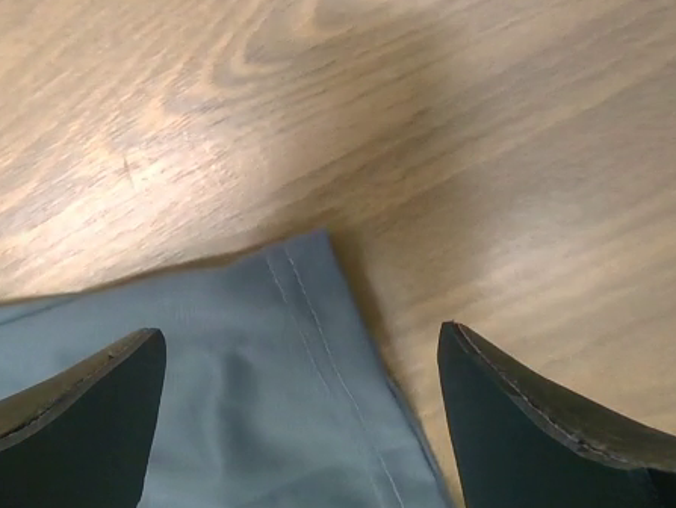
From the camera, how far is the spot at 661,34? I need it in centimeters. 15.0
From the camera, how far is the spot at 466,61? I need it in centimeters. 15.6
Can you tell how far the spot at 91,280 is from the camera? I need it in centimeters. 18.7
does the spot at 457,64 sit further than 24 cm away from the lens Nope
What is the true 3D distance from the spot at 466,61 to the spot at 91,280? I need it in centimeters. 13.0
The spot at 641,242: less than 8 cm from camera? Nope
